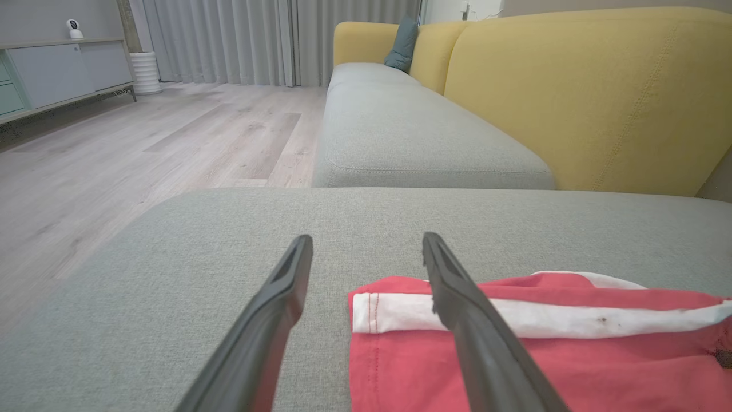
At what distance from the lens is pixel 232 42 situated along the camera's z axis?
3127 mm

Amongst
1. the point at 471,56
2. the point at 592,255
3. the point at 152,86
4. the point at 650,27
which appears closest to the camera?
the point at 592,255

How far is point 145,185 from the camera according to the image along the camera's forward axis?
3.771 ft

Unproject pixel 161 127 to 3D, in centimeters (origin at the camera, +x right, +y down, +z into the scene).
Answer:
(-133.8, -59.3, 179.0)

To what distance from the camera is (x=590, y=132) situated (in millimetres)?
595

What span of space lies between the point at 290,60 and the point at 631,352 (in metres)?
3.74

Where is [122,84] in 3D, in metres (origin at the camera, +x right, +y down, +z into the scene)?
(-2.006, -1.104, 2.205)

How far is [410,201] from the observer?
396 mm

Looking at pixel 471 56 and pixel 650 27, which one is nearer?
pixel 650 27

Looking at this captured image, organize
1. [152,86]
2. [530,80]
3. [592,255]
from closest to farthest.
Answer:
[592,255] < [530,80] < [152,86]

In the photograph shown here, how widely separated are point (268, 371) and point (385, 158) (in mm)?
569

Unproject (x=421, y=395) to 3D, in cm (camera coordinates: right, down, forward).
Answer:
(3.3, 10.5, 16.4)

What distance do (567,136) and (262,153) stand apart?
53.40 inches

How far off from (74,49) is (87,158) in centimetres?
106.0

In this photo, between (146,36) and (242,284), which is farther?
(146,36)

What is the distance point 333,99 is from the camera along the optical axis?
1.15 meters

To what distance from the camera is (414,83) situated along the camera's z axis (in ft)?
5.04

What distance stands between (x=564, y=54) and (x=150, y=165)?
1.66 metres

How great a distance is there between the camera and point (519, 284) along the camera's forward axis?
221mm

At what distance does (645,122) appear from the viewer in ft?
1.69

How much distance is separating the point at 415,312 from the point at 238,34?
3.88m

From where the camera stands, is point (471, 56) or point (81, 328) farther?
point (471, 56)

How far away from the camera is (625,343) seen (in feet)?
0.60
